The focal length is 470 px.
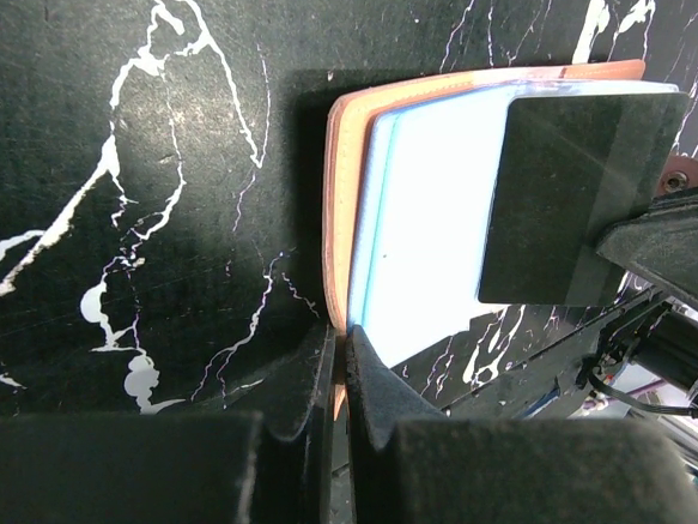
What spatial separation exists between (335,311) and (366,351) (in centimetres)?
2.2

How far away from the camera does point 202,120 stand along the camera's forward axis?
9.6 cm

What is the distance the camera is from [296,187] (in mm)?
119

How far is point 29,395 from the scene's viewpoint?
0.100 m

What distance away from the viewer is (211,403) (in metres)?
0.136

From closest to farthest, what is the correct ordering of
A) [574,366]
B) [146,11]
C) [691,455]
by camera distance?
[146,11]
[574,366]
[691,455]

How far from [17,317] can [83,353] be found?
1.7 cm

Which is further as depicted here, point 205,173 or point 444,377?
point 444,377

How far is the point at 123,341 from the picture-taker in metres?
0.108

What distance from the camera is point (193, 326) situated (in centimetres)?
11.9

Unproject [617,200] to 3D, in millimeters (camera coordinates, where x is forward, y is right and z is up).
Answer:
(161, 92, 21)

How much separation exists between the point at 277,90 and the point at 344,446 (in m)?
0.152

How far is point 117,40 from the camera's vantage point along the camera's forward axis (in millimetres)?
80

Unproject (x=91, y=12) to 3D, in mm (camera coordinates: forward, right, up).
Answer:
(76, -42, 41)

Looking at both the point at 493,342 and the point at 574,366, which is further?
the point at 574,366

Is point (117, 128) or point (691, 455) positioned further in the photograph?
point (691, 455)

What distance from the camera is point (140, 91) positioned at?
3.40 inches

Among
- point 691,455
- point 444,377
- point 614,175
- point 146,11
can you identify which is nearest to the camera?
point 146,11

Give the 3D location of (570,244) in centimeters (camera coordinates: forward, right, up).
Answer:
(17.2, 8.1, 0.7)

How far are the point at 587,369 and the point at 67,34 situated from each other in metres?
0.426

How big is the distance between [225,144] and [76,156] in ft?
0.096

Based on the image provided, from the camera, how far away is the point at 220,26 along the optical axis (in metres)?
0.090

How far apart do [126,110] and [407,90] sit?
0.067 m
